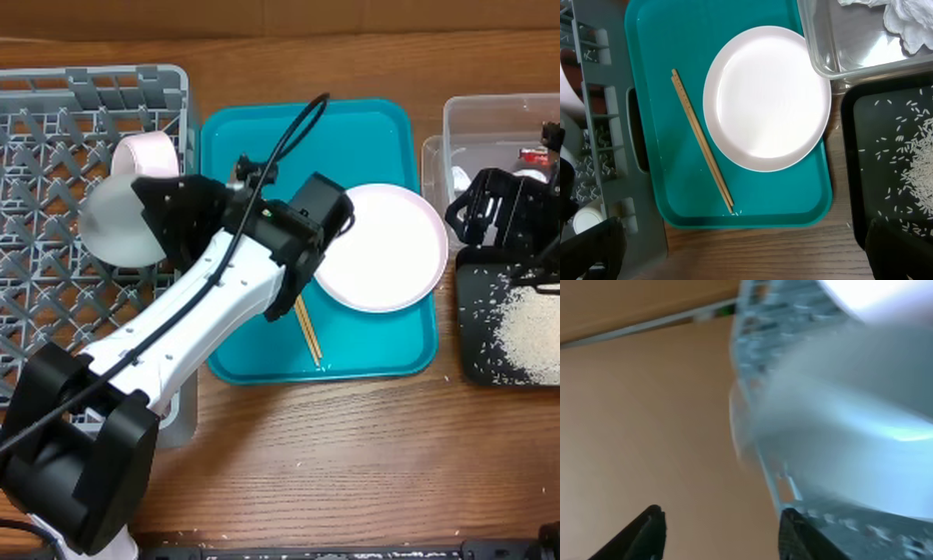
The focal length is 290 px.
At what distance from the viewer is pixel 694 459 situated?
692 mm

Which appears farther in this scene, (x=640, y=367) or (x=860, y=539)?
(x=640, y=367)

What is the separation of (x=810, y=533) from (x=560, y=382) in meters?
0.79

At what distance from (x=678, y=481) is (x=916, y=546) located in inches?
19.60

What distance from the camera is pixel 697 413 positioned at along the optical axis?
0.72 m

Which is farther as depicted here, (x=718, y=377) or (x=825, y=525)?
(x=718, y=377)

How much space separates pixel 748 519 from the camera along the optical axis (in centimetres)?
67.7

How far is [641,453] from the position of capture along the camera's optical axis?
67.7 centimetres

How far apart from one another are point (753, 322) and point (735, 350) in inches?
3.80

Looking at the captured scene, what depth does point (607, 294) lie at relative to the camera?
56.1 cm

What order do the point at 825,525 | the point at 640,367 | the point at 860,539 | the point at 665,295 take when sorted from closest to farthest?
the point at 860,539
the point at 825,525
the point at 665,295
the point at 640,367

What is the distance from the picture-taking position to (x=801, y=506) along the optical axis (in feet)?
1.77

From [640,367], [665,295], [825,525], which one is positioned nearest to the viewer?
[825,525]

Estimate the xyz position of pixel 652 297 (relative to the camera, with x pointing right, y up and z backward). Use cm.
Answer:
(-21.2, 27.6, -63.3)

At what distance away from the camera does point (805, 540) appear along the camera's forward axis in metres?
0.07

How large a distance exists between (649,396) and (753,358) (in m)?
0.29

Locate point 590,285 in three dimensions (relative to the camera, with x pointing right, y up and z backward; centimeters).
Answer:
(-29.2, 25.2, -51.7)

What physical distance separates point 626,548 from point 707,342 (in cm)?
74.8

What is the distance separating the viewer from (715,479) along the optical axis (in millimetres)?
687

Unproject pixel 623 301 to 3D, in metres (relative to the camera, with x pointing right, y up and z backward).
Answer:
(-0.265, 0.257, -0.603)

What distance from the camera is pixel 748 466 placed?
70.5 cm

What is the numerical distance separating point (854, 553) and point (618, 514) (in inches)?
19.47
